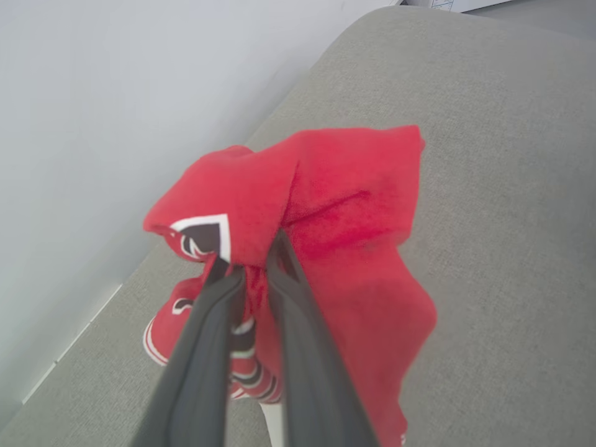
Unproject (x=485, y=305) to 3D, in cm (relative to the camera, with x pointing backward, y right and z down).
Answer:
(-28.6, 16.6, 7.3)

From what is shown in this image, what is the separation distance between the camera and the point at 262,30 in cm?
55.3

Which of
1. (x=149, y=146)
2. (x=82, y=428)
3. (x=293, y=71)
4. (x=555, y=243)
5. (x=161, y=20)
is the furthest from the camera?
(x=293, y=71)

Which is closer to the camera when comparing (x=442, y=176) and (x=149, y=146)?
(x=442, y=176)

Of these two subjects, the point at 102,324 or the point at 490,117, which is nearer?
the point at 102,324

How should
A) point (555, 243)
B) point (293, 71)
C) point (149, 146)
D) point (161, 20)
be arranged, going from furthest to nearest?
point (293, 71) > point (149, 146) > point (161, 20) > point (555, 243)

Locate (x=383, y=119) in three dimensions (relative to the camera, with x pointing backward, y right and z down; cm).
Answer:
(-40.6, 11.2, -13.7)

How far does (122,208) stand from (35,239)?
0.429 ft

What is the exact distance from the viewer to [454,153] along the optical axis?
14.51 inches

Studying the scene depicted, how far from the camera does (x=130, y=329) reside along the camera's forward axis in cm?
30.7

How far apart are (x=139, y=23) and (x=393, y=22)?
0.43 meters

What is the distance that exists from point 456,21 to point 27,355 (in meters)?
0.92

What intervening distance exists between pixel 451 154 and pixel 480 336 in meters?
0.20

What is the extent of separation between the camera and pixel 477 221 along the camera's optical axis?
1.064ft

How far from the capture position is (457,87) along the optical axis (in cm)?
42.7

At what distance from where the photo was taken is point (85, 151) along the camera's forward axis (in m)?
0.39

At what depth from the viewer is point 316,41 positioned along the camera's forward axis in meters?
0.71

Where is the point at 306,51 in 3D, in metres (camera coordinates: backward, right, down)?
(-0.699, 0.020, -0.403)

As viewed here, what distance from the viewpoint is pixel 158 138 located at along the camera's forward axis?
480 mm

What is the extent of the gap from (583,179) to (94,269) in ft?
2.26

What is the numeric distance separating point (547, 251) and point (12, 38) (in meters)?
0.58

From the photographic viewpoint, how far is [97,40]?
1.106ft

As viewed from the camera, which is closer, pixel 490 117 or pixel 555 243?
pixel 555 243
